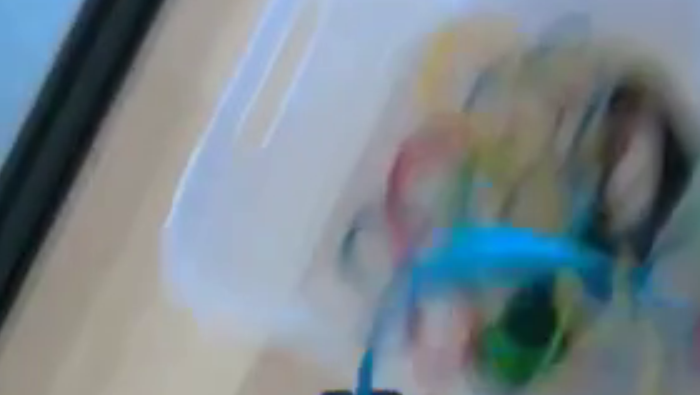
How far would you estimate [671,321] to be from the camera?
0.849 feet

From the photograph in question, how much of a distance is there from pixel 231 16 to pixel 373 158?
80 millimetres

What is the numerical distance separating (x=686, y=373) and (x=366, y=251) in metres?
0.107

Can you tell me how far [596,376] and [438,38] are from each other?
12.5cm

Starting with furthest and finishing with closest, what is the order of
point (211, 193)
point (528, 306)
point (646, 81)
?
point (211, 193), point (646, 81), point (528, 306)

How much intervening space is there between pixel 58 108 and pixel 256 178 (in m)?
0.079

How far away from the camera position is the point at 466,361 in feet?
0.877

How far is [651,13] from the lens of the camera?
0.927 ft

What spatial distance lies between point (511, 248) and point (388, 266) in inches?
1.63

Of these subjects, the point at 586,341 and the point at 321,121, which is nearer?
the point at 586,341

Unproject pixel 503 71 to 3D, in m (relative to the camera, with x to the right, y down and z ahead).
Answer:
(0.051, -0.042, 0.287)

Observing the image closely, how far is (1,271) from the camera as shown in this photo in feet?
0.973

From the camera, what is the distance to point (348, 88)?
29.6cm

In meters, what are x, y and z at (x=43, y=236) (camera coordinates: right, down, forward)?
(-0.120, 0.015, 0.306)

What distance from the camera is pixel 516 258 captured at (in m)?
0.263

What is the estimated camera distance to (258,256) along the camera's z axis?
0.950 ft

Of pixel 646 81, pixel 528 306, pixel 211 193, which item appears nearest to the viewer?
pixel 528 306

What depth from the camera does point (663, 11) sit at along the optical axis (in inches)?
11.10

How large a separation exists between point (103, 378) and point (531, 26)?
197 millimetres

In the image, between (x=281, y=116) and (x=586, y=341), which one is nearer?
(x=586, y=341)

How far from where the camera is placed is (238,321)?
28.6cm

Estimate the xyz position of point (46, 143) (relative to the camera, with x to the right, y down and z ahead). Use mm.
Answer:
(-114, -20, 296)

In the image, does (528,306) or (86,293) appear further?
(86,293)
